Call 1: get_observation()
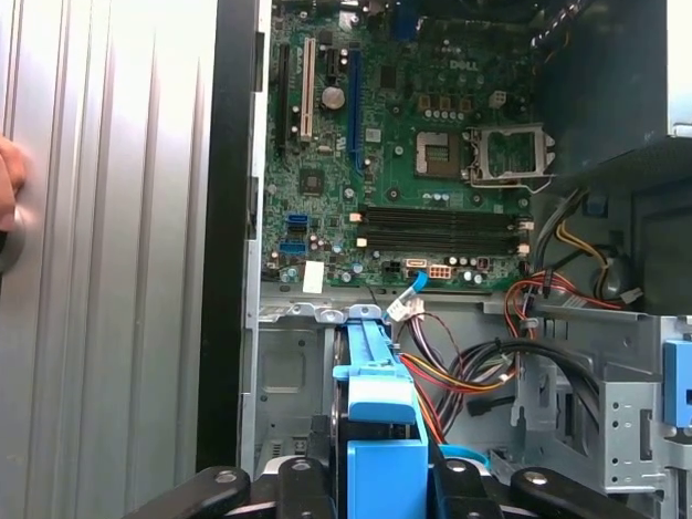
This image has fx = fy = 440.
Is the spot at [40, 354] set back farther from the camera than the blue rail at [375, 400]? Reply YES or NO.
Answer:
YES
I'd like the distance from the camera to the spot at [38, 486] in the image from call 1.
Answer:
36.0 centimetres
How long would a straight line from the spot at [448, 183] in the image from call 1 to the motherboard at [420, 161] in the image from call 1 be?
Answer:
3.2 centimetres
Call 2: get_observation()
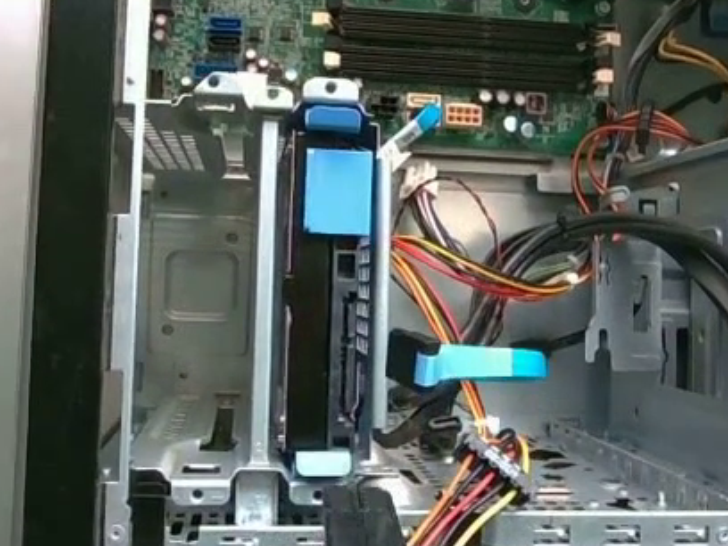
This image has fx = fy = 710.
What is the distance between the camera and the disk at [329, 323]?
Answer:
22.2 centimetres
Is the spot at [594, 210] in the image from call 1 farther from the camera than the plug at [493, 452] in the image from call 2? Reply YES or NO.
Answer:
YES
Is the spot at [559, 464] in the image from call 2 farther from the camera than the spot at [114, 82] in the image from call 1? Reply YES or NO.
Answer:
NO
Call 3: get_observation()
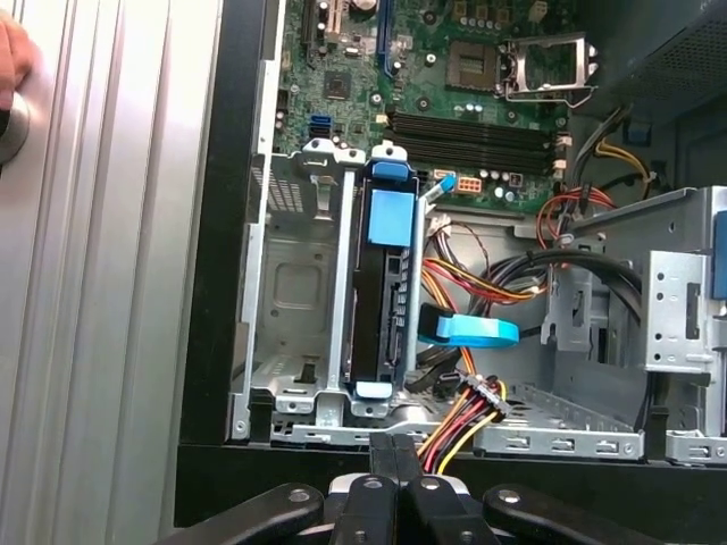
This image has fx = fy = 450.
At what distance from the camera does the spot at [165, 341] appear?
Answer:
36.0 centimetres
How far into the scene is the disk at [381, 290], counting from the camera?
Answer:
22.0 centimetres
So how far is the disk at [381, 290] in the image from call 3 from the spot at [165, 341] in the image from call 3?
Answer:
22.3 centimetres
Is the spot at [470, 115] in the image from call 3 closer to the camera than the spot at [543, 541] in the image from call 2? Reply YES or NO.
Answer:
NO
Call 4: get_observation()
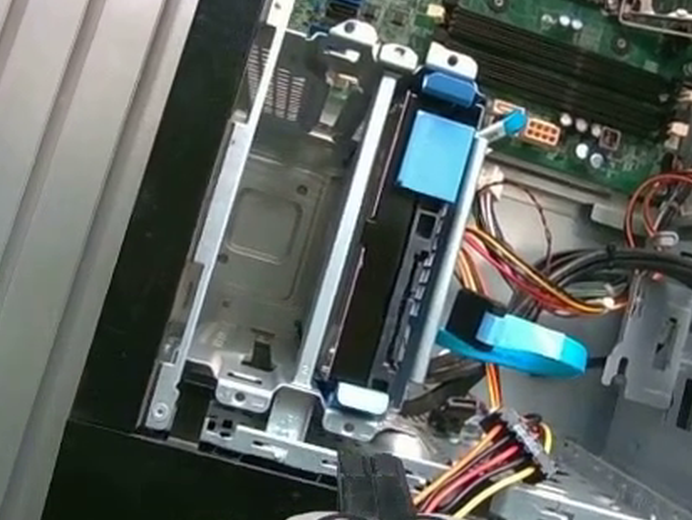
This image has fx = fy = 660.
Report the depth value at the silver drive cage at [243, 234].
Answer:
36.5 centimetres
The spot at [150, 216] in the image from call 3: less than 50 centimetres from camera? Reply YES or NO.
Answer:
YES
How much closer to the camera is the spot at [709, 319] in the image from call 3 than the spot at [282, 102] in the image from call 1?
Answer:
14.9 centimetres
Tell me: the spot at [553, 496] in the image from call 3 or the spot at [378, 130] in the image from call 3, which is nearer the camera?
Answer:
The spot at [553, 496] in the image from call 3
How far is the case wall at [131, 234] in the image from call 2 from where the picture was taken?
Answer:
19.8 centimetres
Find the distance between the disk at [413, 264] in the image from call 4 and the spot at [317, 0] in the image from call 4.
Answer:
19.7 centimetres
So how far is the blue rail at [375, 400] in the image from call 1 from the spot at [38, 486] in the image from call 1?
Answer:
39.3 centimetres
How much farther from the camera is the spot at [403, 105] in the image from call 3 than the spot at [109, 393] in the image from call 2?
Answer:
17.1 centimetres
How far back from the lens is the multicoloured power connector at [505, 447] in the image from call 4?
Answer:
20.8 centimetres
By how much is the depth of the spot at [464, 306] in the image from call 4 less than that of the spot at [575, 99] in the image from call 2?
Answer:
19.1 centimetres
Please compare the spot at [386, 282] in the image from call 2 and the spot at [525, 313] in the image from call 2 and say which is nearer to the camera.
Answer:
The spot at [386, 282] in the image from call 2
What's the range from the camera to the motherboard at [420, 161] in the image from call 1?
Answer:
38.6 centimetres
